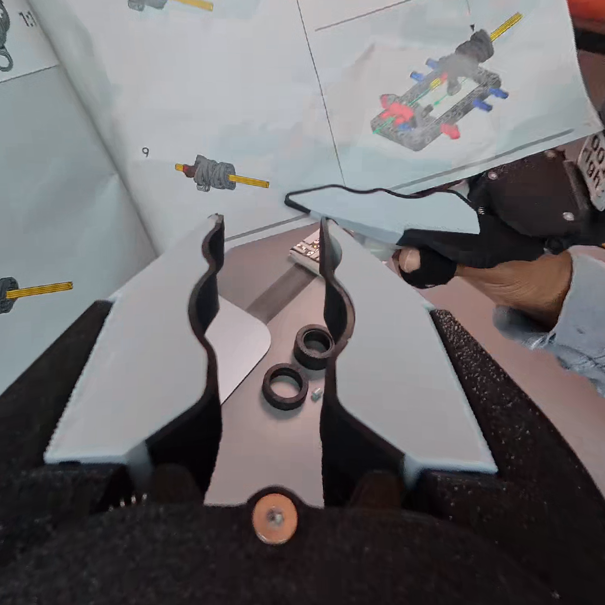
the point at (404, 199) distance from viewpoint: 21 centimeters
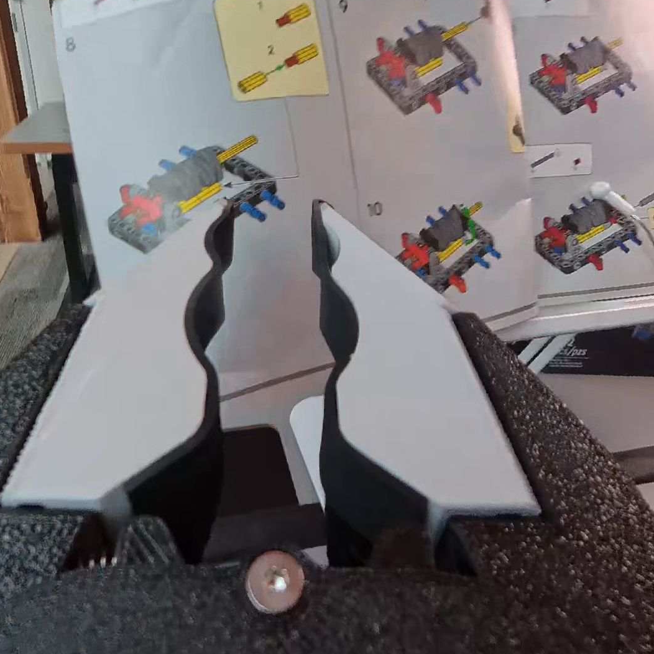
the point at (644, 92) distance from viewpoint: 31 centimeters
